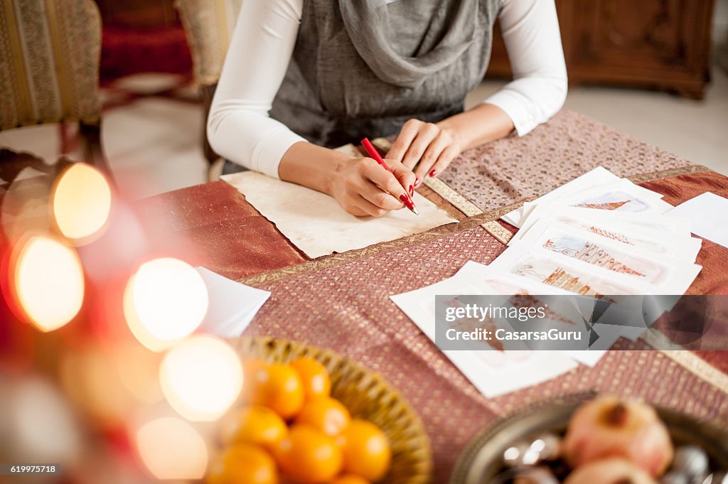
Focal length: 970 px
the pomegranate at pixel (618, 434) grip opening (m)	0.096
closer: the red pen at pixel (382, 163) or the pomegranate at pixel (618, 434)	pomegranate
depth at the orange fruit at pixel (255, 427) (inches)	35.7
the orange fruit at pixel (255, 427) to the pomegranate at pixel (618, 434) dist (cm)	33.5
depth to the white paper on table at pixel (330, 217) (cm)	136.4
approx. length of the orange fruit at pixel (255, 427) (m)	0.058
